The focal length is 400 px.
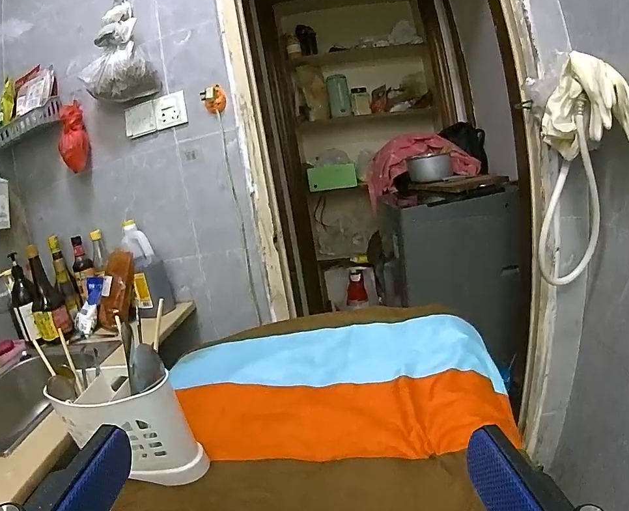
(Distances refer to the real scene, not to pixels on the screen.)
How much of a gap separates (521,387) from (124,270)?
121.1 cm

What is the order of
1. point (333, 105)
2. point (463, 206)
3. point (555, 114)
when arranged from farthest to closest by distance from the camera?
point (333, 105) > point (463, 206) > point (555, 114)

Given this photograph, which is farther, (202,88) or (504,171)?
(504,171)

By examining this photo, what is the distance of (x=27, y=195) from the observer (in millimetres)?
998

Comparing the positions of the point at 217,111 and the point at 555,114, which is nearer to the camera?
the point at 555,114

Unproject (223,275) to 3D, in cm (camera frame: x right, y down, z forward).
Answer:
(-23.4, 4.8, 101.0)

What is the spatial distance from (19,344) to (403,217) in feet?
4.019

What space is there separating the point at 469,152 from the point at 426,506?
1.762 metres

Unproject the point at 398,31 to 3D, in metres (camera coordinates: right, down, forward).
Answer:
(0.467, -1.256, 1.942)

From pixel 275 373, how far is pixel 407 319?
251 millimetres

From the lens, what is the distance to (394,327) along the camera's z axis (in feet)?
2.144

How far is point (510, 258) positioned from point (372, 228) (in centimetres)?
93.1

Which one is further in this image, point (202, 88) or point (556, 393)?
point (556, 393)

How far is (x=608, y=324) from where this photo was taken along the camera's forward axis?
0.777 m

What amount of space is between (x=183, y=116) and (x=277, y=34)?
1409mm

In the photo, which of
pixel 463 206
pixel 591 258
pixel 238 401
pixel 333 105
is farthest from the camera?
pixel 333 105

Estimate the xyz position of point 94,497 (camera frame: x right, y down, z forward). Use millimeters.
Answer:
(-54, 57, 74)

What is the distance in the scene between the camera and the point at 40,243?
3.378 feet

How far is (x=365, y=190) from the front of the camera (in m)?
2.167

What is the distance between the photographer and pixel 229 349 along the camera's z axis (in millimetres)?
672

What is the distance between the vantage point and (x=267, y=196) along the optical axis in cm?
97.2

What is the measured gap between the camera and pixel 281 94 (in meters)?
2.062

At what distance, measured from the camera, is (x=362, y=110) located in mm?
2114
